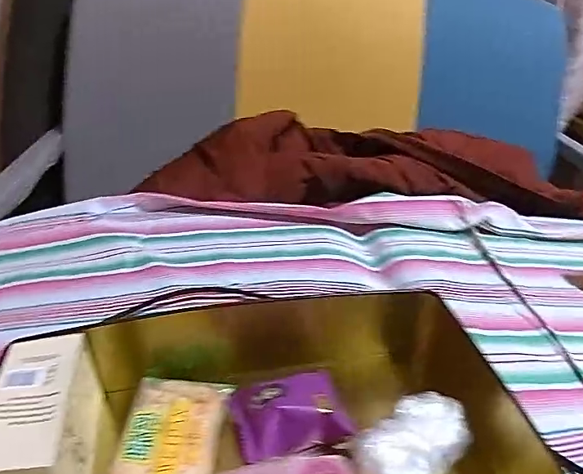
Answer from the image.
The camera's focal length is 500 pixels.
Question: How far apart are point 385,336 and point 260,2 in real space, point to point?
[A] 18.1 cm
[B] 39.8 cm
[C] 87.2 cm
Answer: C

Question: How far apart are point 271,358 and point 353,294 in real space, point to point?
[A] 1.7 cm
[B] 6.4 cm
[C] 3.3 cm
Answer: B

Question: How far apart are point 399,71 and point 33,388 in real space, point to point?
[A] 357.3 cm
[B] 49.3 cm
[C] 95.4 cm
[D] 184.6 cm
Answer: C

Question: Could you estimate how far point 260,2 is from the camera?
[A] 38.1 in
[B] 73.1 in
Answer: A

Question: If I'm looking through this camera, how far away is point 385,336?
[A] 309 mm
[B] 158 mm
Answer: A

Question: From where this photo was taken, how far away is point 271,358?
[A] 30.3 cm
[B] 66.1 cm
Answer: A

